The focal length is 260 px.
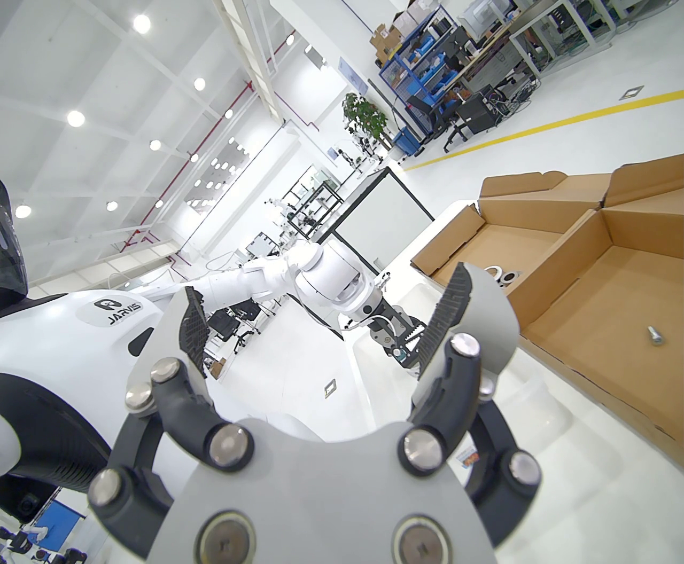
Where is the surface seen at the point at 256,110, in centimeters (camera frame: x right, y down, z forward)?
(-163.9, -366.0, 563.3)

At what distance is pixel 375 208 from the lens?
1.124 m

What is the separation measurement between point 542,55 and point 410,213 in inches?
154.79

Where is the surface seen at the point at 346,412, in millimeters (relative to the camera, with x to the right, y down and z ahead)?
(111, 922, 1708)

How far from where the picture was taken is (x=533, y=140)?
210.4 cm

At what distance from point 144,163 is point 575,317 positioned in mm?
5931

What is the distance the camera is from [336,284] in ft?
1.353

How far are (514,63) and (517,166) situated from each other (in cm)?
234.2

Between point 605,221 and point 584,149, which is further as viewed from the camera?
point 584,149

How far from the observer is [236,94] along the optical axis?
5373mm

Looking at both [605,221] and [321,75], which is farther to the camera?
[321,75]

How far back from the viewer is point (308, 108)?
5585mm

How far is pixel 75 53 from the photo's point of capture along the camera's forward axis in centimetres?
239.6

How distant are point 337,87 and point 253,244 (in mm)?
3887

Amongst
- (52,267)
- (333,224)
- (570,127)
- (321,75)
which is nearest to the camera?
(333,224)

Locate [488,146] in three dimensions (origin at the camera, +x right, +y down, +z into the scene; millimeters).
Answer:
(1795, -1450, 2783)

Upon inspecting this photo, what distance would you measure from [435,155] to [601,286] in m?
4.367

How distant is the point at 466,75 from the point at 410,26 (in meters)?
0.987

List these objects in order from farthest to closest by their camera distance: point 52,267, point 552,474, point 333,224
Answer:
point 52,267 → point 333,224 → point 552,474

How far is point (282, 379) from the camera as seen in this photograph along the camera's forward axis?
2.904 m

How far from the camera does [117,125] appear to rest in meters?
3.509

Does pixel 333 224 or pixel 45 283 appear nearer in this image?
pixel 333 224

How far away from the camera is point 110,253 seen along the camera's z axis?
5.426 metres
